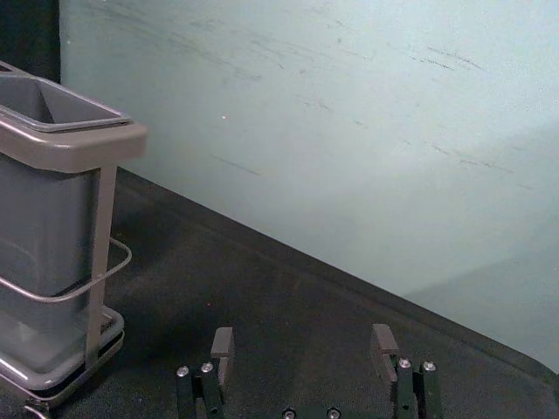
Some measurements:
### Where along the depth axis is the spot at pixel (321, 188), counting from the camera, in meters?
0.712 meters

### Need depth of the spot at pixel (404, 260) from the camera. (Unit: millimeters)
713 millimeters

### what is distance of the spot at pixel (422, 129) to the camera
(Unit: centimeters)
61.4 centimeters

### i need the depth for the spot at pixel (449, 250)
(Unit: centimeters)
67.5 centimeters

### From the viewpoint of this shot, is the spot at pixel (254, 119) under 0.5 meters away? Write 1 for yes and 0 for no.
0

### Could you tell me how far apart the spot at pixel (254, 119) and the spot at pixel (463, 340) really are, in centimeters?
52.9 centimeters

